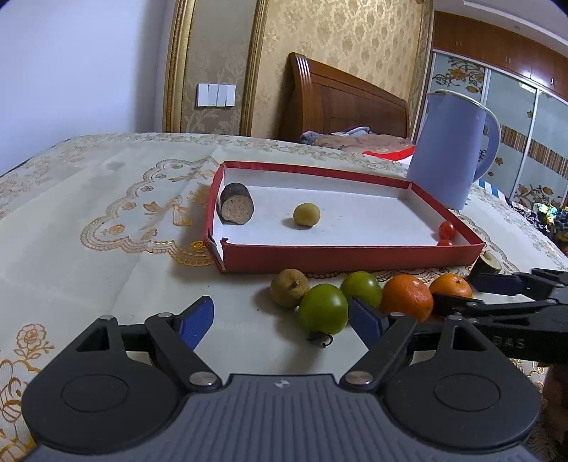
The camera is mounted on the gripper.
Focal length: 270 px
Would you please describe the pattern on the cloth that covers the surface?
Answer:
It is a pale cloth with looping, scroll-like bands and floral designs in a golden-brown colour.
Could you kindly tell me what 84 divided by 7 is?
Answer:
84 divided by 7 is 12.
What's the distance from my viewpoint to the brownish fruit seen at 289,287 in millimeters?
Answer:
The camera is 180 millimetres from the brownish fruit seen at 289,287.
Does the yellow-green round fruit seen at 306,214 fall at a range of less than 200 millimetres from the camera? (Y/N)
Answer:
N
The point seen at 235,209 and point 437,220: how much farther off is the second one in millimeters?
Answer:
About 86 millimetres.
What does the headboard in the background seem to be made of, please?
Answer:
It seems to be made of wood.
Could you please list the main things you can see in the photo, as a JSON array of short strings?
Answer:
["tray", "round fruits", "jug", "cloth", "game controller", "headboard", "wall switches", "sliding doors"]
